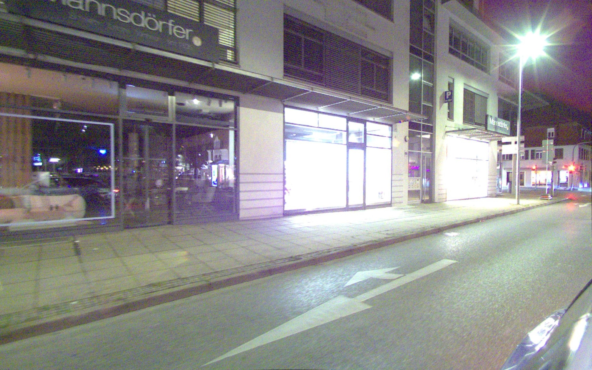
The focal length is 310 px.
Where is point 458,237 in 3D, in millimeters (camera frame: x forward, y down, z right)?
(7610, 1350, 4125)

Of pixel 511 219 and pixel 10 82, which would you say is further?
pixel 511 219

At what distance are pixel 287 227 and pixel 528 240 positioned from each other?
577 cm

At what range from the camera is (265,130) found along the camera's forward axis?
9427mm

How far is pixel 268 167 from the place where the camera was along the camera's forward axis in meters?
9.51

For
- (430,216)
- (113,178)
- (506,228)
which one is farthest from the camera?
(430,216)

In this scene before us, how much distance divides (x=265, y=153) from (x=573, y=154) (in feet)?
163

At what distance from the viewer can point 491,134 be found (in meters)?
18.3

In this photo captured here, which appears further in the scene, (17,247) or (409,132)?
(409,132)

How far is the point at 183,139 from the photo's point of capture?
1487 centimetres

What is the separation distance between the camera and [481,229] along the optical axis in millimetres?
8783

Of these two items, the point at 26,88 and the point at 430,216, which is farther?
the point at 430,216

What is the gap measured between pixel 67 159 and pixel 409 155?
27.7 meters

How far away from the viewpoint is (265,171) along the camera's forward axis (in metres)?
9.43

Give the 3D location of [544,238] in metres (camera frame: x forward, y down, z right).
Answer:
(7.44, 1.34, 6.13)

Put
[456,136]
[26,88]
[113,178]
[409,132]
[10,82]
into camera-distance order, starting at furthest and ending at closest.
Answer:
[456,136], [409,132], [26,88], [10,82], [113,178]

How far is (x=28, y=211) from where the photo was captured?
6.99 meters

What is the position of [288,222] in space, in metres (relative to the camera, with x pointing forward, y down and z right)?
(8.66, 1.11, -0.09)

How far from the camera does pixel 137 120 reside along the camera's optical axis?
24.2ft

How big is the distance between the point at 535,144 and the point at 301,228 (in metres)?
50.4

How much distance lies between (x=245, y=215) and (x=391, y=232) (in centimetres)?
410

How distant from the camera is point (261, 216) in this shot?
935 cm

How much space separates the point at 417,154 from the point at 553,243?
1044 cm
